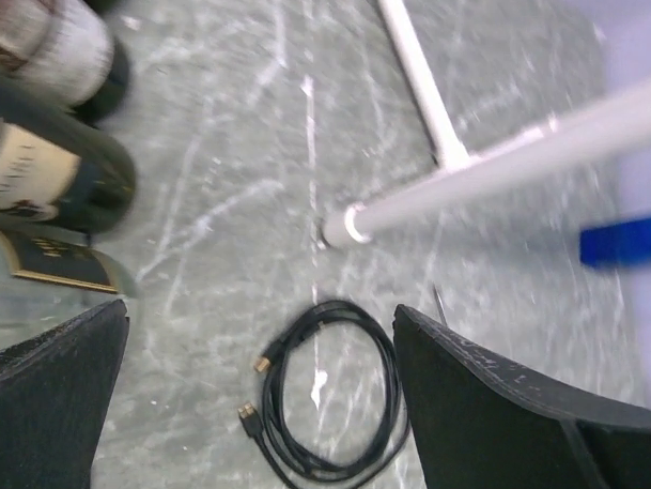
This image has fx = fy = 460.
- Exercise: find the lateral displacement from the fingertips to the wine bottle near (x=44, y=37). (Unit: inches)
- left 5.0 inches
- Along the approach direction, how far must the gripper still advance to reach the wine bottle near (x=44, y=37), in inches?
- 6.9 inches
